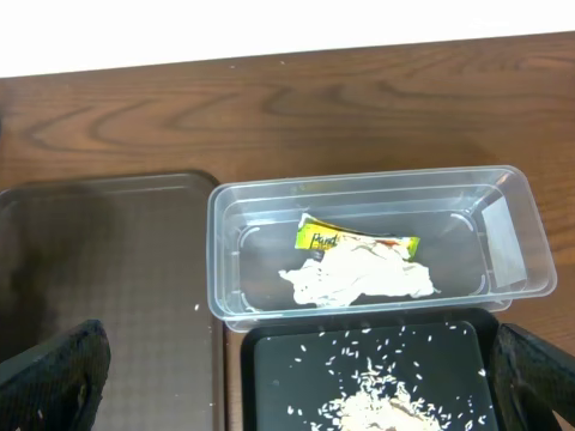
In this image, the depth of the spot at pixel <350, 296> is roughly 0.425 m.
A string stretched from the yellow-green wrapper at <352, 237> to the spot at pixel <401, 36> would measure 0.329 m.
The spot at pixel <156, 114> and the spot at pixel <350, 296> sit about 0.360 m from each other.
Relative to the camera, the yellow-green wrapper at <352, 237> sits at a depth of 0.441 m.
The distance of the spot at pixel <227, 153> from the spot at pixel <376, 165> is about 0.198 m.
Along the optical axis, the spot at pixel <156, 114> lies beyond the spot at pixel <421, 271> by 0.117 m.
